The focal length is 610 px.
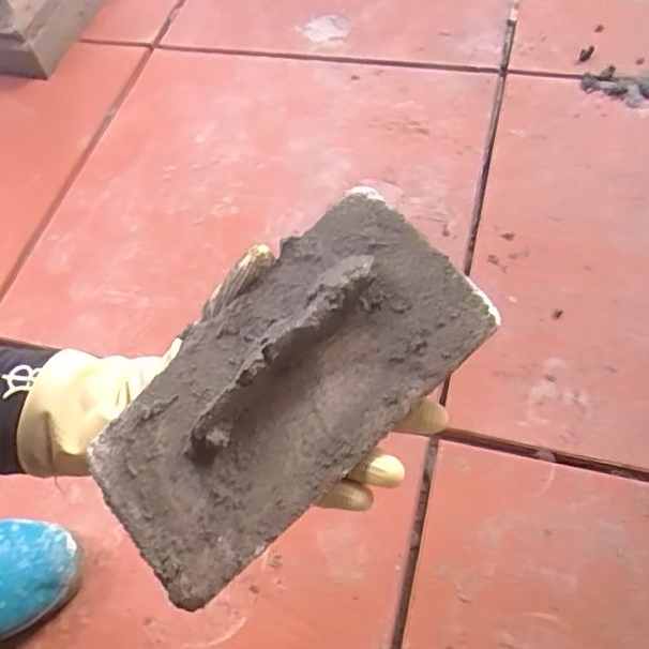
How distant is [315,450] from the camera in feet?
0.947

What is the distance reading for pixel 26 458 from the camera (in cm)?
34.7

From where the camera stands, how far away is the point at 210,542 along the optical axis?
0.292 m

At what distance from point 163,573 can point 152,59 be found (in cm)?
77.4

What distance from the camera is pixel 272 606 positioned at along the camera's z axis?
1.600 feet

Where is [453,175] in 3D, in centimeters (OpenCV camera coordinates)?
(14.7, -17.0, 69.1)

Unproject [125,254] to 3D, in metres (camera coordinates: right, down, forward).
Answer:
(-0.229, -0.081, 0.698)

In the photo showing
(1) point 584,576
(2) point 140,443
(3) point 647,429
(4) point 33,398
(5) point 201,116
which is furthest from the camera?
(5) point 201,116

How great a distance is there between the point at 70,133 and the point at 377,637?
0.734 metres

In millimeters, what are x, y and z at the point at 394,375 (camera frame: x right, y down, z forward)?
(33, 24, 284)

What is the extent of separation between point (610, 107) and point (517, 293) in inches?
11.44

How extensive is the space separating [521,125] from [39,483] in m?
0.633

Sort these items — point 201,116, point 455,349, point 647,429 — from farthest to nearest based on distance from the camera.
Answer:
point 201,116, point 647,429, point 455,349

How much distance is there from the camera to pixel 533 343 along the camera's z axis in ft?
1.871

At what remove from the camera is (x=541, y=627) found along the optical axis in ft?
1.499

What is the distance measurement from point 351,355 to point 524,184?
45.2 cm

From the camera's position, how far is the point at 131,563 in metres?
0.520

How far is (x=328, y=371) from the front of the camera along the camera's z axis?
29.4 centimetres

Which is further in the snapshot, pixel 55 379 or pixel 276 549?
pixel 276 549

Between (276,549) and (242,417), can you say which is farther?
(276,549)

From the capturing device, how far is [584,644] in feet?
1.469

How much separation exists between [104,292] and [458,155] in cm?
43.1

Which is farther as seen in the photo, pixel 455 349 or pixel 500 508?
pixel 500 508
